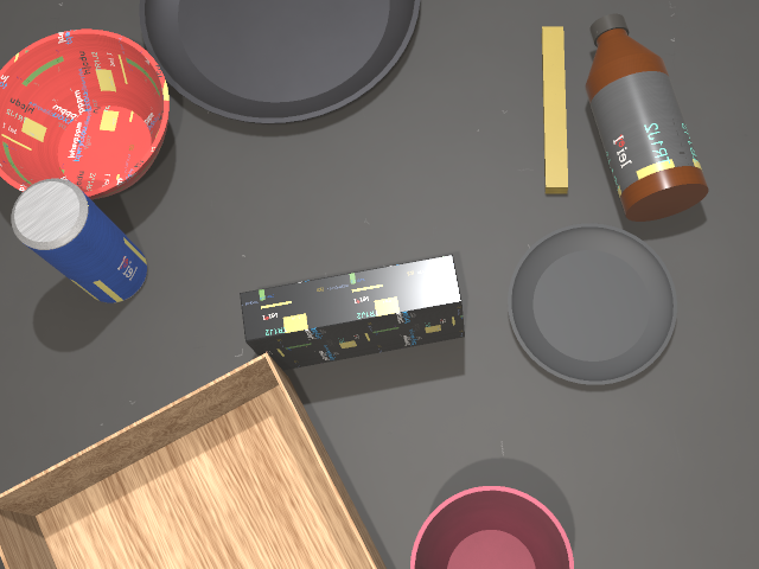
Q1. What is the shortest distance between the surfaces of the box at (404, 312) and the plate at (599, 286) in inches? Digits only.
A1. 1.4

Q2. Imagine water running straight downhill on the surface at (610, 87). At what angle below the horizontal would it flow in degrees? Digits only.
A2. 40

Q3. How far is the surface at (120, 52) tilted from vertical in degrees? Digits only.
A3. 22

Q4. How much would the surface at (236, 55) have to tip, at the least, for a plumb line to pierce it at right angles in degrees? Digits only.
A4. 0

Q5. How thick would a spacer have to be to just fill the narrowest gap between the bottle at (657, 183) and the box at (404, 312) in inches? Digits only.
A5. 5.7

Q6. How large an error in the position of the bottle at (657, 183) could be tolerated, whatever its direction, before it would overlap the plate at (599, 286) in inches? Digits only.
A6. 0.4

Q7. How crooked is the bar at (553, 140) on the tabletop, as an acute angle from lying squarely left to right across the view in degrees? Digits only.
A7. 88

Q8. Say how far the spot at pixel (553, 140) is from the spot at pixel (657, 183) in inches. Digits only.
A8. 4.3

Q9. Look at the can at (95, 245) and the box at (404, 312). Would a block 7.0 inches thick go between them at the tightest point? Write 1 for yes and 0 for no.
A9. 0

